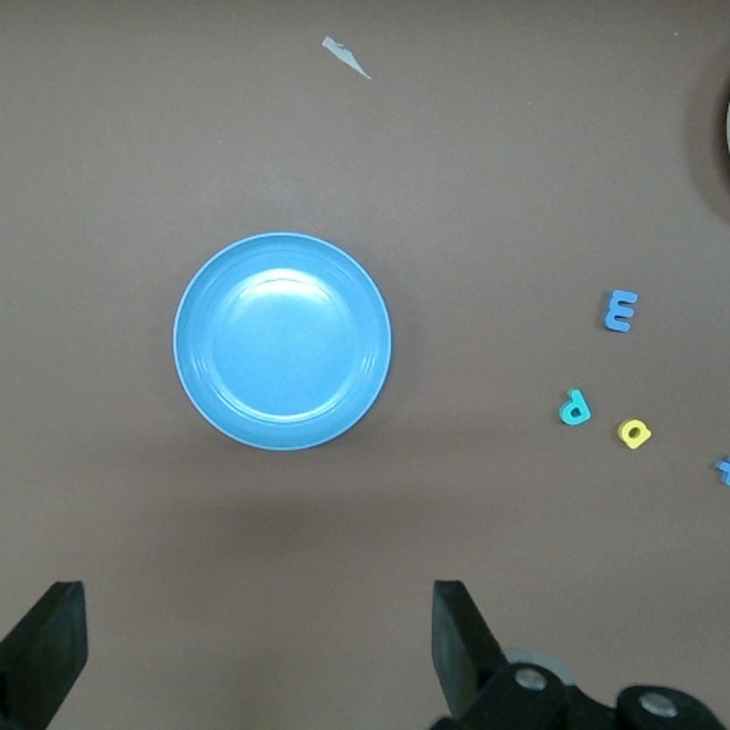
(1) Looking at this frame, how far are the fingertips from the blue plate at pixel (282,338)? A rough figure will do. Tell me briefly.
Solution: 40 cm from the fingertips.
